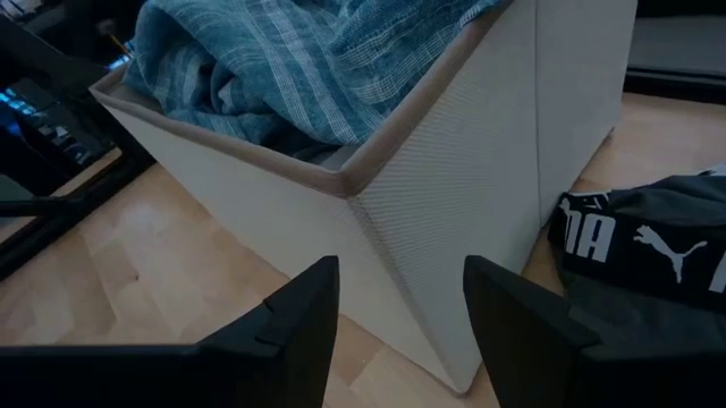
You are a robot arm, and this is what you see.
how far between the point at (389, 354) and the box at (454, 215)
17.5 centimetres.
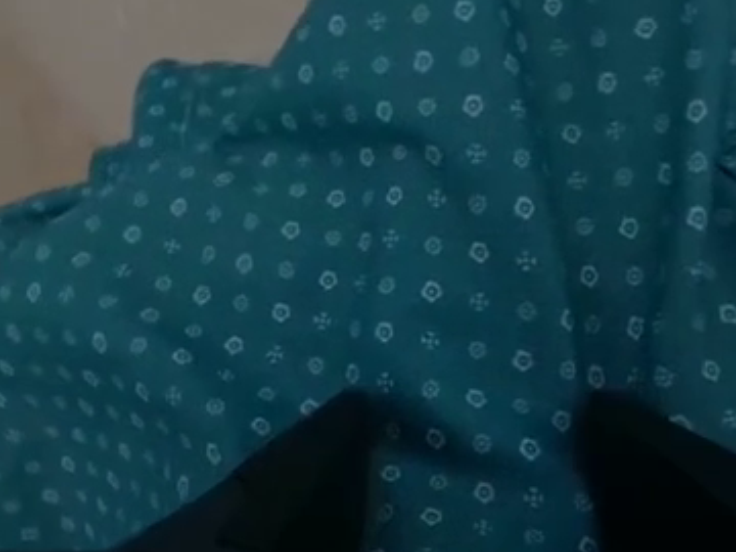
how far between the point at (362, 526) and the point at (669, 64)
8.9 centimetres.
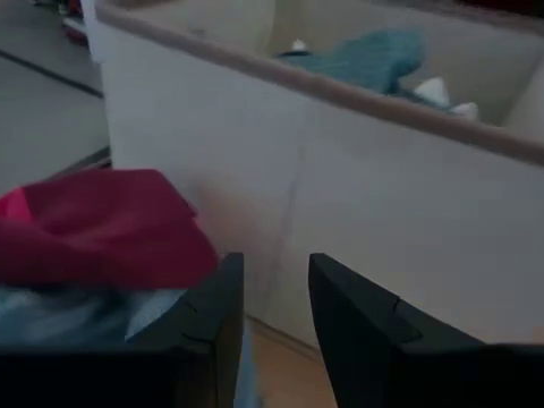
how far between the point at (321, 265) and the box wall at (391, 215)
9.5 centimetres.
